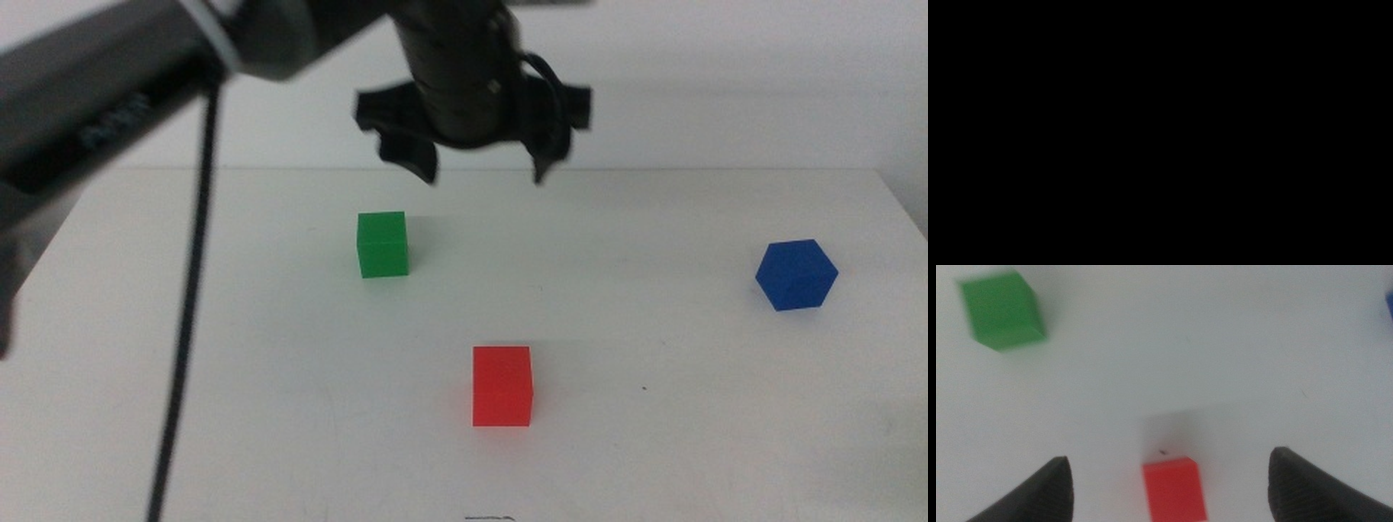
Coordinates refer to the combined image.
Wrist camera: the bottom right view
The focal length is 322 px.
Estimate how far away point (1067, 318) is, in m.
0.333
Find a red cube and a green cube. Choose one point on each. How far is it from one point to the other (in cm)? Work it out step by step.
Red cube: pixel (1175, 490), depth: about 26.1 cm
Green cube: pixel (1002, 310), depth: about 27.9 cm
Gap in the image plane: about 21.0 cm
Depth gap = 27.9 - 26.1 = 1.8 cm
Total distance = sqrt(gap in the image plane^2 + depth gap^2) = sqrt(21.0^2 + 1.8^2) = 21.1 cm
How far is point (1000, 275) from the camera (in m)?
0.282
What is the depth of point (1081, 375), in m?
0.328
